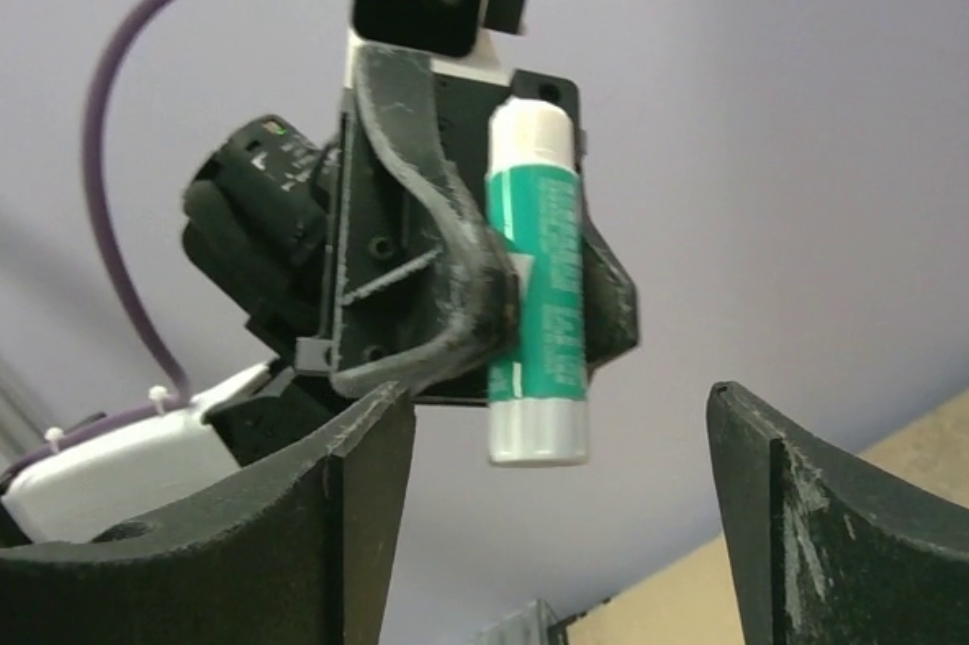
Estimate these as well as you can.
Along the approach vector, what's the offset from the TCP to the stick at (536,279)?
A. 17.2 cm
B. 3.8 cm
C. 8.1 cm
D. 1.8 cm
D
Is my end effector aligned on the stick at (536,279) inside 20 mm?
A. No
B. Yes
A
